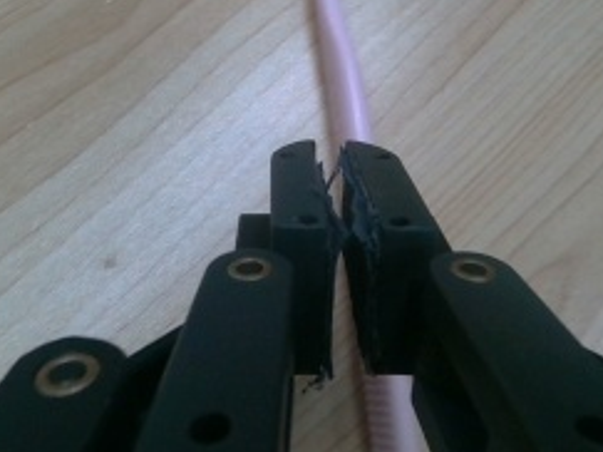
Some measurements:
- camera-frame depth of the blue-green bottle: Not in frame
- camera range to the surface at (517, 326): 66 mm
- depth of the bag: No bag in this image
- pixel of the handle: (336, 26)
